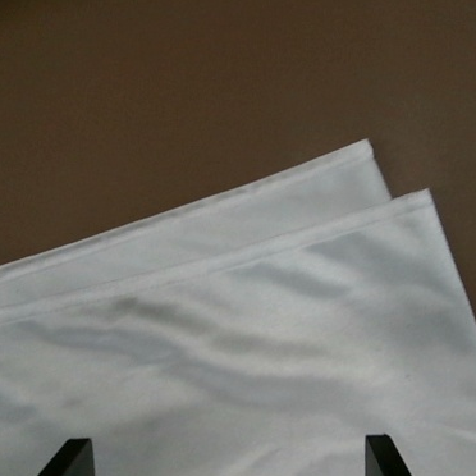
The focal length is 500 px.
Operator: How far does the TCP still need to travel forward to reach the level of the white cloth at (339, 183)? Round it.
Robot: 15 cm
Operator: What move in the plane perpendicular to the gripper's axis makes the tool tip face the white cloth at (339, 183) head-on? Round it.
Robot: right 6 cm / up 9 cm
